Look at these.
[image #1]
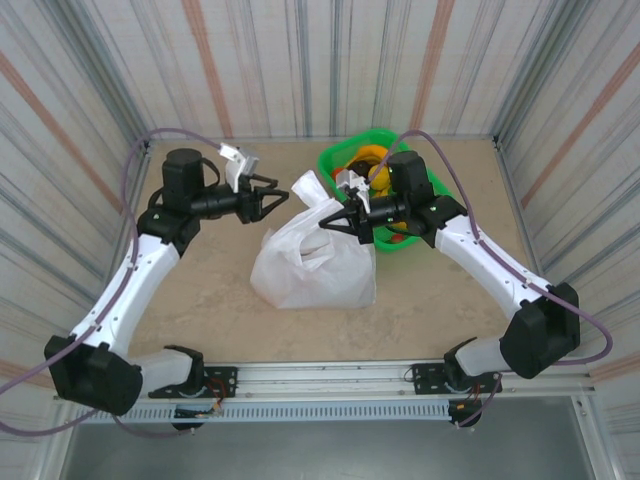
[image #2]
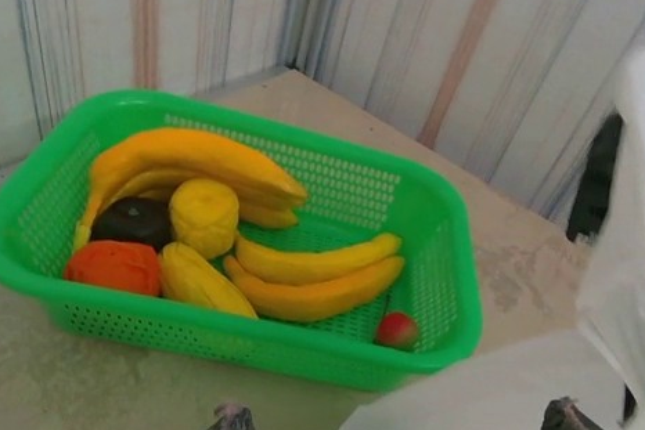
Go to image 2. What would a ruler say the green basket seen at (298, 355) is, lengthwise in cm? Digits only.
37.8

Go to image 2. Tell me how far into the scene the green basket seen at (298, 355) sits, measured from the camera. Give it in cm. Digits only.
41.4

